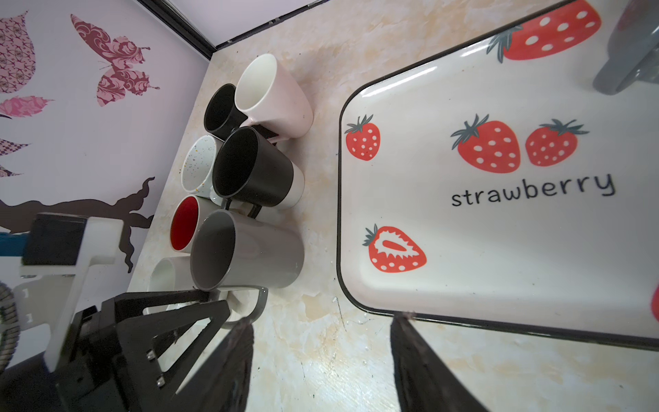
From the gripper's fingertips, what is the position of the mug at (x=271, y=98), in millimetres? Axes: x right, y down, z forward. [-61, -167, 199]
